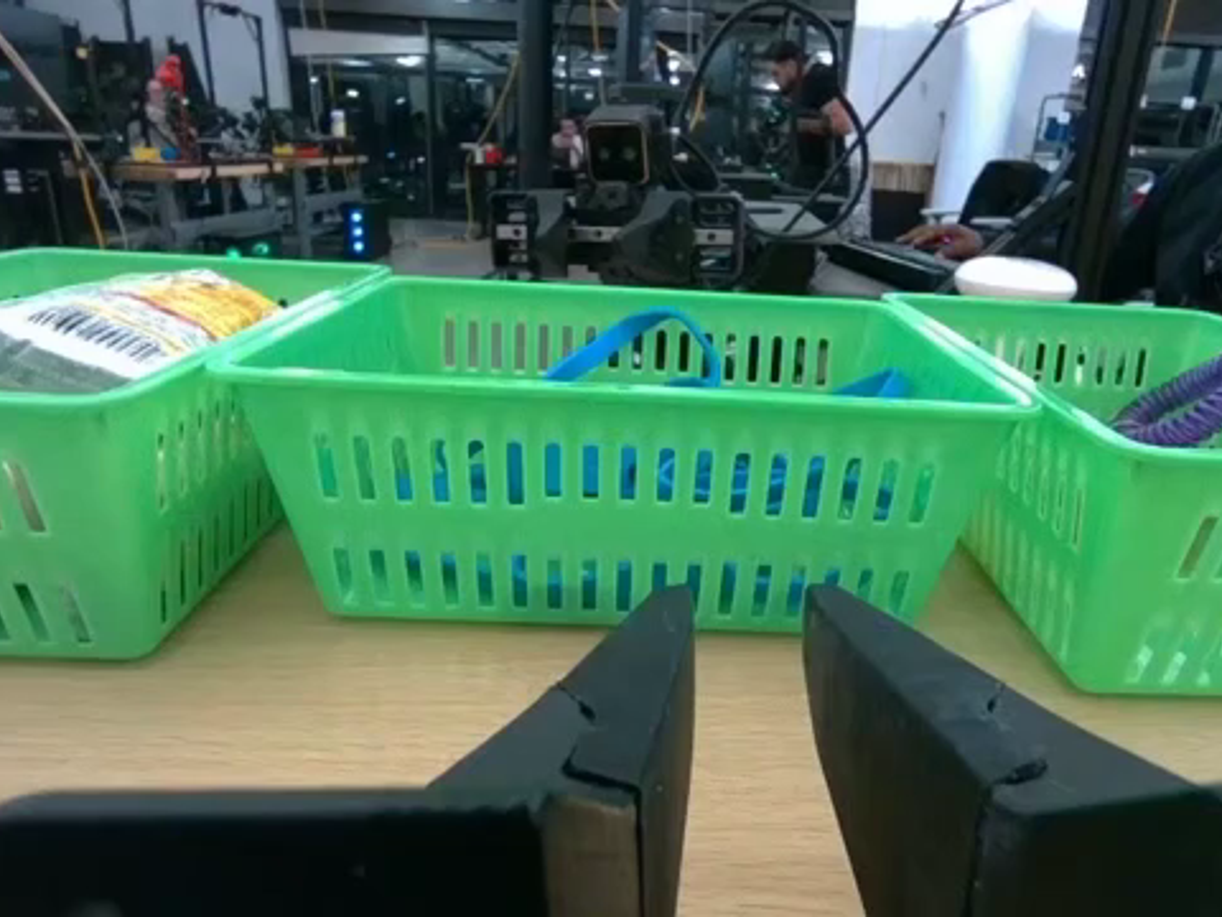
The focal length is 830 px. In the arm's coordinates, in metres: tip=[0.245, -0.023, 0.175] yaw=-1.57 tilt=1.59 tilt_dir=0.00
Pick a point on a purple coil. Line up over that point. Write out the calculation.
Purple coil: at (1215, 393)
Spot straight below the gripper: (727, 862)
Error right in the picture ≈ 0.149 m
Error up in the picture ≈ 0.137 m
Picture right, in the arm's axes = (cos(yaw), sin(yaw)) = (cos(-1.57), sin(-1.57)) = (0.001, -1.000)
Picture up, in the arm's axes = (-sin(yaw), cos(yaw)) = (1.000, 0.001)
Move = error right · picture right + error up · picture up = 0.149 · (0.001, -1.000) + 0.137 · (1.000, 0.001) = (0.137, -0.149) m
Goal = tip + move = (0.245, -0.023) + (0.137, -0.149) = (0.382, -0.172) m
Length of the move = √(0.137² + (-0.149)²) = 0.202 m
Lined up to begin with (within 0.02 m)? 0.202 ≥ 0.02, so no
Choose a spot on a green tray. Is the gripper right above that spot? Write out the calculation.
Green tray: at (62, 569)
Spot straight below the gripper: (727, 862)
Error right in the picture ≈ -0.119 m
Error up in the picture ≈ 0.035 m
Picture right, in the arm's axes = (cos(yaw), sin(yaw)) = (cos(-1.57), sin(-1.57)) = (0.001, -1.000)
Picture up, in the arm's axes = (-sin(yaw), cos(yaw)) = (1.000, 0.001)
Move = error right · picture right + error up · picture up = -0.119 · (0.001, -1.000) + 0.035 · (1.000, 0.001) = (0.035, 0.119) m
Goal = tip + move = (0.245, -0.023) + (0.035, 0.119) = (0.280, 0.096) m
Length of the move = √(0.035² + 0.119²) = 0.124 m
Lined up (within 0.02 m)? 0.124 ≥ 0.02, so no
